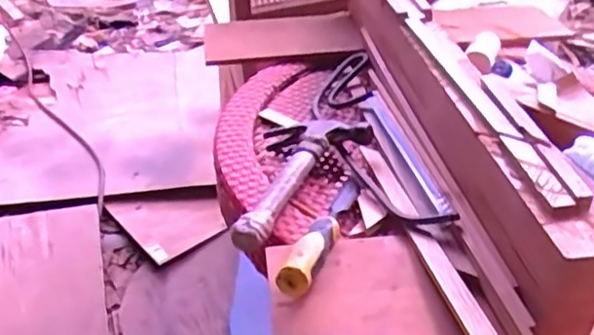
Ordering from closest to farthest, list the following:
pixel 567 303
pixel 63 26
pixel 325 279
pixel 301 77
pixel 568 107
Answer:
pixel 567 303
pixel 325 279
pixel 568 107
pixel 301 77
pixel 63 26

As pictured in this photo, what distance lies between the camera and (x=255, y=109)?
881mm

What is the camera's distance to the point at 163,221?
5.600 ft

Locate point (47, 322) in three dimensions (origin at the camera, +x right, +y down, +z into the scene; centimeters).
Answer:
(-57.4, 35.7, 143.1)

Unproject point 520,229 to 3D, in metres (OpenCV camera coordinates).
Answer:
(0.189, 0.052, 0.527)

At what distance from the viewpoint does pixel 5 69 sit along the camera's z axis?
211.0 cm

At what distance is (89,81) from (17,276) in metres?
0.857

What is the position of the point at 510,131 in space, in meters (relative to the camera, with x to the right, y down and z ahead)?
(0.208, -0.035, 0.606)

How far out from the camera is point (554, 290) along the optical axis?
50.1cm

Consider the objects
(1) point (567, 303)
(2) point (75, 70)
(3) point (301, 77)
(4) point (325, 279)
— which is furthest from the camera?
(2) point (75, 70)

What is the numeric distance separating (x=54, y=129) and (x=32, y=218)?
0.385 meters

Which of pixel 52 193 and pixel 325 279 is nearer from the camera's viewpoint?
pixel 325 279

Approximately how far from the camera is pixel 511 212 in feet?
1.765

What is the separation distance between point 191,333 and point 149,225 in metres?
0.446

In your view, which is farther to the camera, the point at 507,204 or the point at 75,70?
the point at 75,70

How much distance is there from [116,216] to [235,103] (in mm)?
878

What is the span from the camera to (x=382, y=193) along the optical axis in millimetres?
705

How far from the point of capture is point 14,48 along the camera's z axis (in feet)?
7.134

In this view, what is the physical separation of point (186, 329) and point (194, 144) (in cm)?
67.9

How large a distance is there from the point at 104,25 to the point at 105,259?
155.4 centimetres

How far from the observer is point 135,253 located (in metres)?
1.580

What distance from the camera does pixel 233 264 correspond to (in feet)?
4.961

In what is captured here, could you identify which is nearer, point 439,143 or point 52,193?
point 439,143
